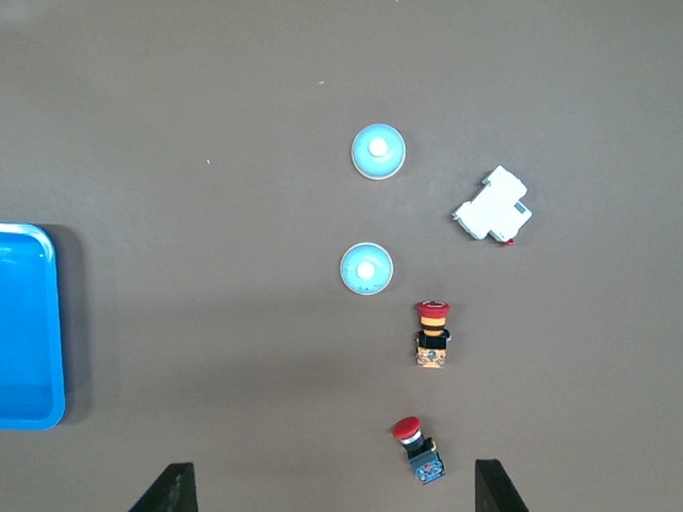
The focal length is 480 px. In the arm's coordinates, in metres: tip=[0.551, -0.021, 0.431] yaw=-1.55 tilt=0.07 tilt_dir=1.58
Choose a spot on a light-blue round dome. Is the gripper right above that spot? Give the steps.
Light-blue round dome: pixel (378, 146)
Where the gripper would land: (378, 304)
Gap right in the image ≈ 0.003 m
Gap up in the image ≈ 0.185 m
Image right, in the arm's axes = (cos(yaw), sin(yaw)) = (cos(-1.55), sin(-1.55)) = (0.021, -1.000)
Image up, in the arm's axes = (-sin(yaw), cos(yaw)) = (1.000, 0.021)
Move = gap right × image right + gap up × image up = 0.003 × (0.021, -1.000) + 0.185 × (1.000, 0.021) = (0.185, 0.001) m
Target = tip + move = (0.551, -0.021) + (0.185, 0.001) = (0.736, -0.020) m
Distance to move = √(0.185² + 0.001²) = 0.185 m
Lined up (within 0.02 m)? 0.185 ≥ 0.02, so no
